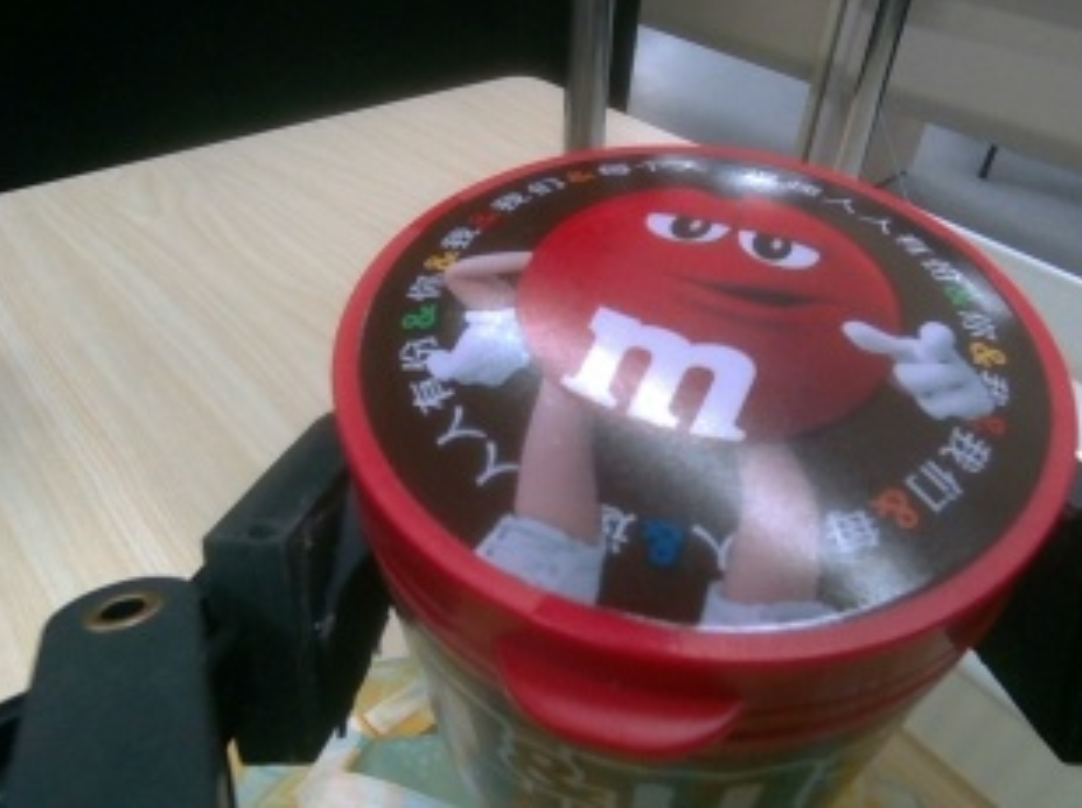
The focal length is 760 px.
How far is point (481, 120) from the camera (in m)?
0.604
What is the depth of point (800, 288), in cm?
7.6
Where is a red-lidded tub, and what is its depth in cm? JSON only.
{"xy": [705, 397], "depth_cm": 6.5}
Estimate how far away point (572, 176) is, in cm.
9.0
